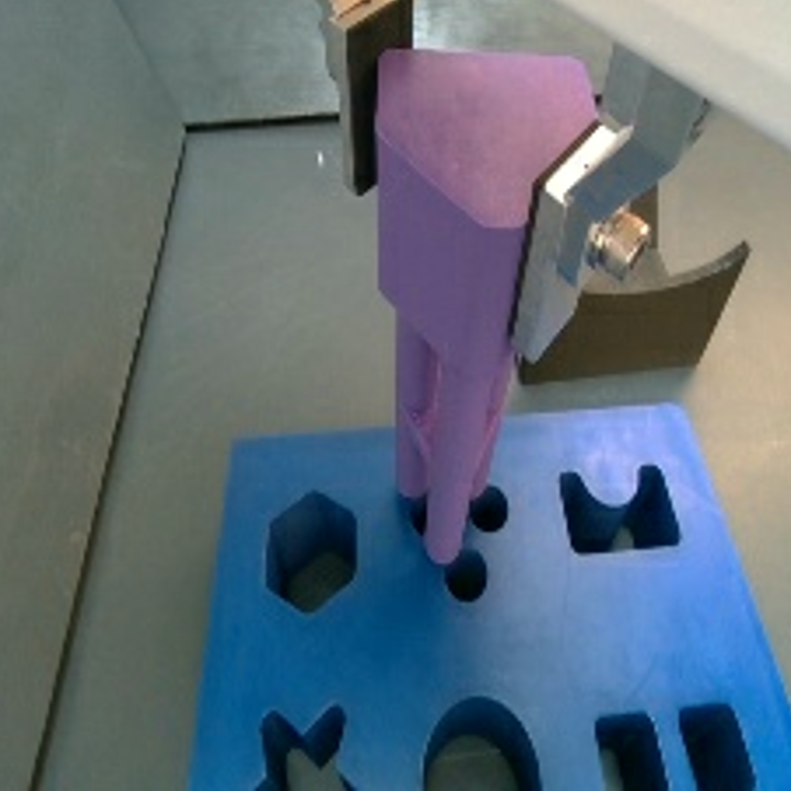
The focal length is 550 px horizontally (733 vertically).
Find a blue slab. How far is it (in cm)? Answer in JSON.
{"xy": [656, 656], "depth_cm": 21.5}
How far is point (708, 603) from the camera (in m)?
0.225
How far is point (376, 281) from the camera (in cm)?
38.6
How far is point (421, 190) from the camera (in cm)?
12.9
